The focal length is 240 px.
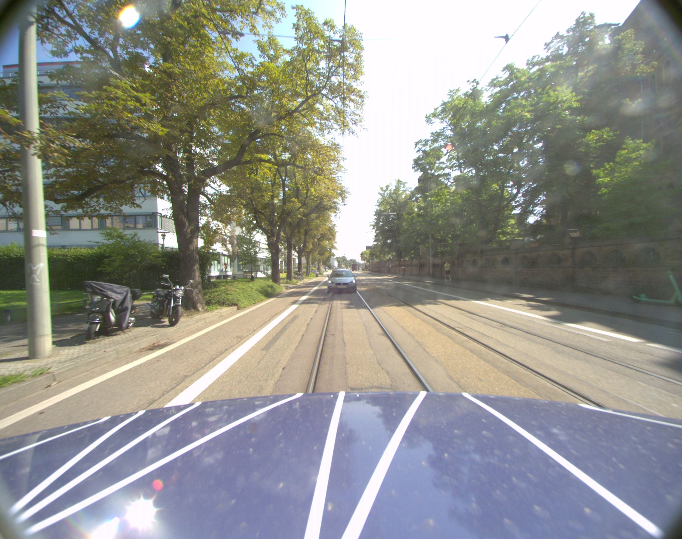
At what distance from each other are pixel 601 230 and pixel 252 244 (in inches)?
1162

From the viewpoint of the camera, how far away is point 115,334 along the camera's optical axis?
18.9ft

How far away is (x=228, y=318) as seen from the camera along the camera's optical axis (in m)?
8.97

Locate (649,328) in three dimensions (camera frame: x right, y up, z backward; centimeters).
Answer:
(792, -145, -618)

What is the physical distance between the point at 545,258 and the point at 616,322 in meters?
6.29

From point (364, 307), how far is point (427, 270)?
69.8 ft

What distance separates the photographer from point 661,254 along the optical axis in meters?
7.88

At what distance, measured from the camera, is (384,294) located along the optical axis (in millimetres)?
14558

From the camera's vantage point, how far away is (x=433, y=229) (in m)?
22.0

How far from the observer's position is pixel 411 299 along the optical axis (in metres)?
12.0

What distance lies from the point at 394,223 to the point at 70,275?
46644 millimetres

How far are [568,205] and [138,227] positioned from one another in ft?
126

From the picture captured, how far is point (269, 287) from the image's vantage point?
16020 mm

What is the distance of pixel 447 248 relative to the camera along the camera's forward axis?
2773cm

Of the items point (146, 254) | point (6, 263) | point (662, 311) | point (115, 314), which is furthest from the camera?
point (6, 263)

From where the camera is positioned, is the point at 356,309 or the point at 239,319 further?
the point at 356,309

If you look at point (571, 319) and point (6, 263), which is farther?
point (6, 263)

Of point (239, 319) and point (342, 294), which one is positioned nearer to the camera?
point (239, 319)

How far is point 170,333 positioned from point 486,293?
573 inches

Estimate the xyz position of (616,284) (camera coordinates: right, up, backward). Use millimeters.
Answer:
(10516, -458, -9193)

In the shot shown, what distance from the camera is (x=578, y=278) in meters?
10.6

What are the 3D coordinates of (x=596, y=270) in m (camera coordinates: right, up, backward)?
(10.47, 0.05, -9.86)

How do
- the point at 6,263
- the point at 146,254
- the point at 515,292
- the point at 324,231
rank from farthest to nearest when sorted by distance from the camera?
1. the point at 324,231
2. the point at 6,263
3. the point at 146,254
4. the point at 515,292
